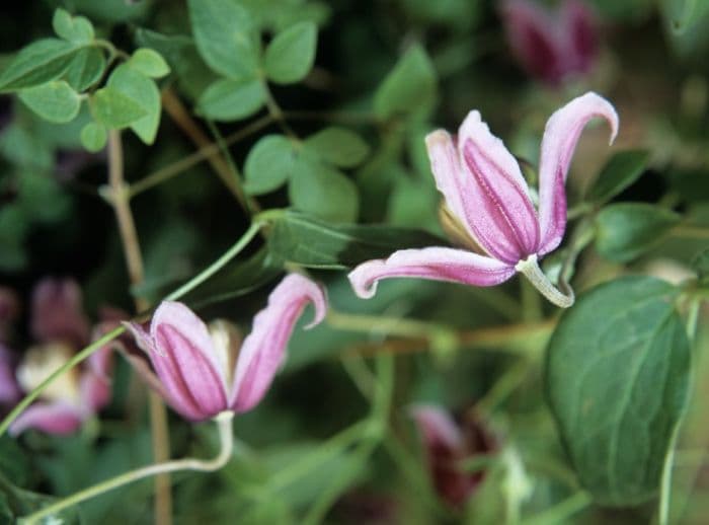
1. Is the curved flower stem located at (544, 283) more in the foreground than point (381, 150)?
Yes
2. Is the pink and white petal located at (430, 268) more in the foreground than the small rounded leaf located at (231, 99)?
Yes
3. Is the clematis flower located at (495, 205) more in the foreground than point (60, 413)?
Yes
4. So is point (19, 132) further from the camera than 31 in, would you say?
No
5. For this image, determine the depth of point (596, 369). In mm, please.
394
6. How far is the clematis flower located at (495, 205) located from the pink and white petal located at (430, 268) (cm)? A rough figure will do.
2
